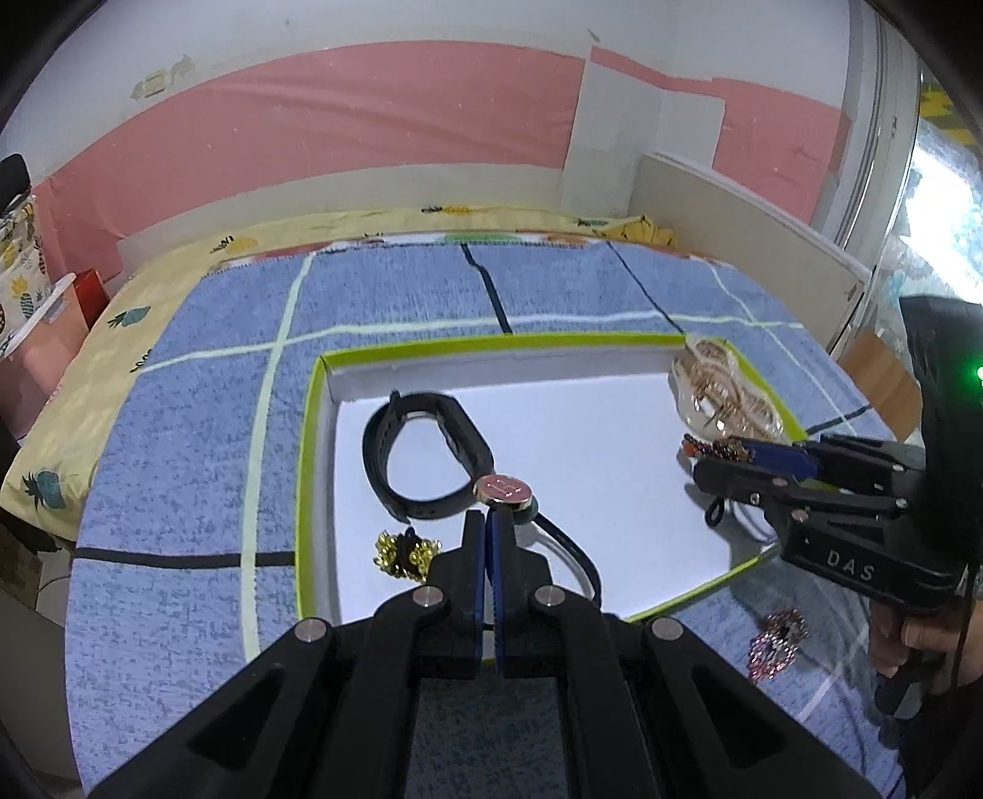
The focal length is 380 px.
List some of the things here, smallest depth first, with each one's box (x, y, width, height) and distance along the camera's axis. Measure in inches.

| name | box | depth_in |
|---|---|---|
| black hair tie | [475, 474, 127, 134] | 5.0 |
| gold beaded hair tie | [374, 526, 67, 57] | 5.2 |
| black fitness band | [362, 392, 132, 132] | 6.7 |
| white shallow box | [297, 333, 474, 291] | 8.1 |

